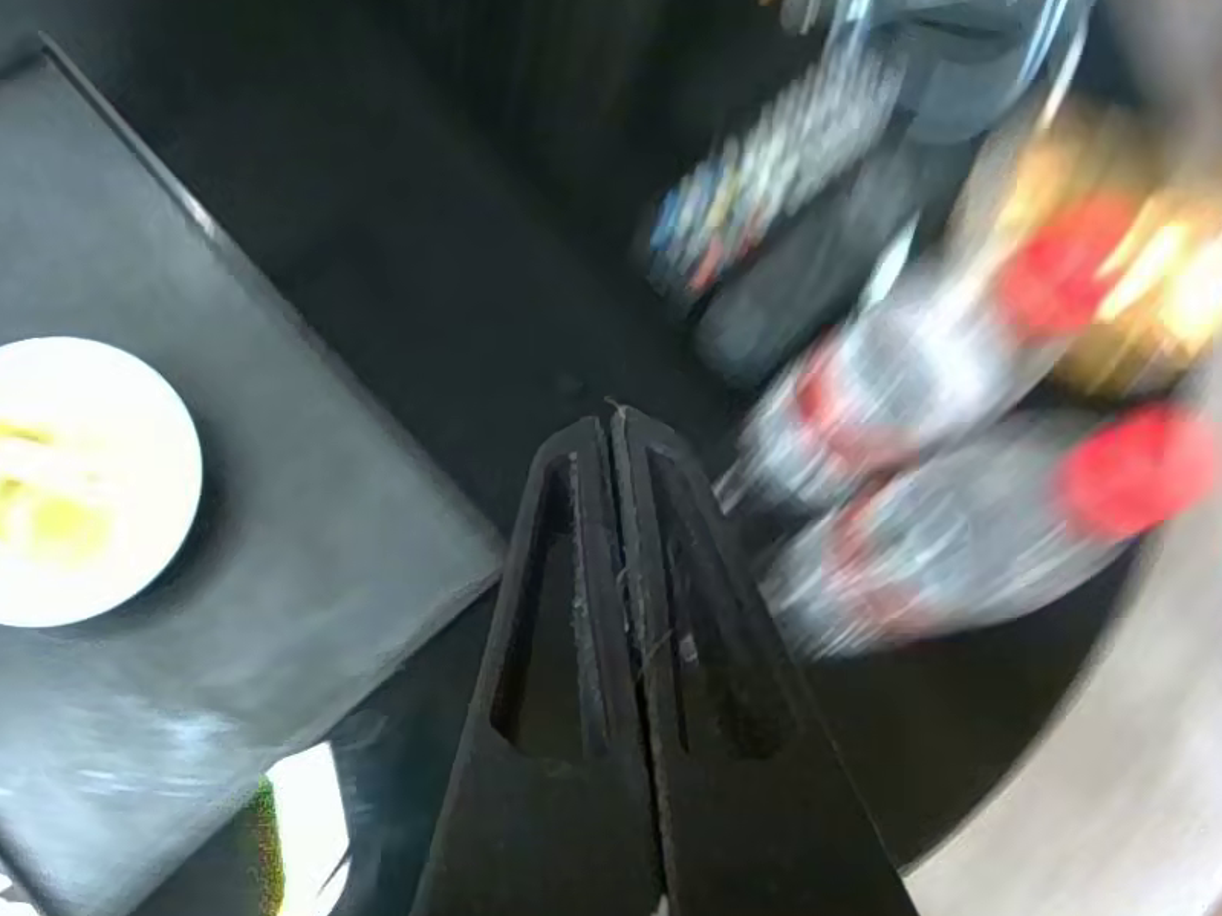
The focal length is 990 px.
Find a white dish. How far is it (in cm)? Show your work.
Pixel: (61, 386)
Endpoints: (43, 338), (43, 626)
Span in the image = 626 - 338 = 288 px
True span ~ 12.2 cm
Depth = focal length * true span / span in the image = 990 * 12.2 / 288 = 41.9 cm
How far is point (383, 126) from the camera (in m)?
0.535
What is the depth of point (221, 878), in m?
0.416
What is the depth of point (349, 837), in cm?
42.8
